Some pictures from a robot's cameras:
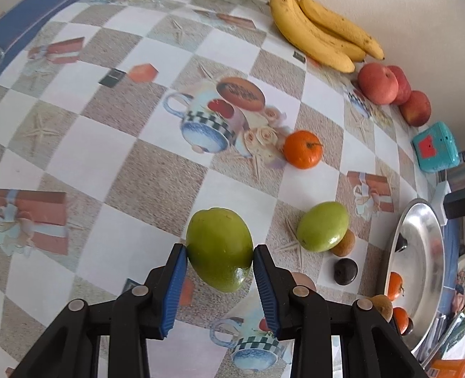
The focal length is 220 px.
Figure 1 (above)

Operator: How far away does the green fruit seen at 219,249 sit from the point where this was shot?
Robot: Measured from the camera, the green fruit seen at 219,249 is 0.109m away.
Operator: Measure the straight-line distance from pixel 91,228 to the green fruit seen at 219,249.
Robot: Taking depth into account, pixel 91,228 and the green fruit seen at 219,249 are 0.102m apart.
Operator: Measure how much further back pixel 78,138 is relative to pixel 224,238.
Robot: Pixel 78,138 sits deeper in the scene than pixel 224,238, by 0.040m.
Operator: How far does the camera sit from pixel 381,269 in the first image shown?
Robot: From the lens, pixel 381,269 in the first image shown is about 0.203m away.
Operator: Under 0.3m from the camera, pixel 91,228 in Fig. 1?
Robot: yes
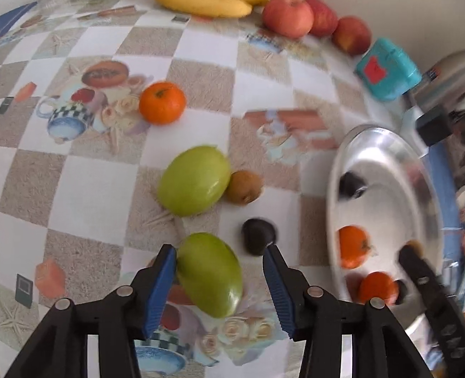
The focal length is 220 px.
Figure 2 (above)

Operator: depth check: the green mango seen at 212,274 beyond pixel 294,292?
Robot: yes
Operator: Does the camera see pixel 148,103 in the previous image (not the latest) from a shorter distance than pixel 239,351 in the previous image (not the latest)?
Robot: no
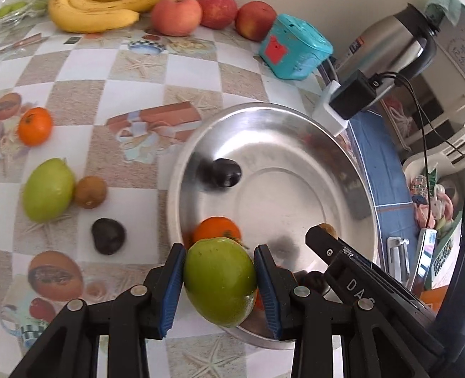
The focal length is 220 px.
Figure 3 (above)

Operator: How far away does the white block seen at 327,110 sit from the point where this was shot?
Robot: Seen from the camera, the white block seen at 327,110 lies at a depth of 0.268m.
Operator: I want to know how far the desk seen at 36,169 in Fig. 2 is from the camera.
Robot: The estimated depth of the desk seen at 36,169 in Fig. 2 from the camera is 0.126m.
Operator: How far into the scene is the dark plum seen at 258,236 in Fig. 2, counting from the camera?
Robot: The dark plum seen at 258,236 in Fig. 2 has a depth from the camera of 0.142m.
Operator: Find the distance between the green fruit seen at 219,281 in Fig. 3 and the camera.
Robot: By my estimate, the green fruit seen at 219,281 in Fig. 3 is 0.094m from the camera.
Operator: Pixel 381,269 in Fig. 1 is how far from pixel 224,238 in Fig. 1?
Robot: Pixel 224,238 in Fig. 1 and pixel 381,269 in Fig. 1 sit about 0.215m from each other.
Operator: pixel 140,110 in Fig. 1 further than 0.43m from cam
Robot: no
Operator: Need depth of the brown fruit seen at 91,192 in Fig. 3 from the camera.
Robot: The camera sees the brown fruit seen at 91,192 in Fig. 3 at a depth of 0.130m.
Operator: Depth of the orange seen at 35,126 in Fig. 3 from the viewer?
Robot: The camera is separated from the orange seen at 35,126 in Fig. 3 by 0.120m.
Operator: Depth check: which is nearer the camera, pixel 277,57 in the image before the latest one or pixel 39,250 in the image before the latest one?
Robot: Checking pixel 277,57 in the image before the latest one against pixel 39,250 in the image before the latest one, the one with less depth is pixel 39,250 in the image before the latest one.
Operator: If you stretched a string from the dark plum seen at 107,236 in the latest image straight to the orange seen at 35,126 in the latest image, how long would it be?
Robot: The distance separating the dark plum seen at 107,236 in the latest image and the orange seen at 35,126 in the latest image is roughly 0.116m.
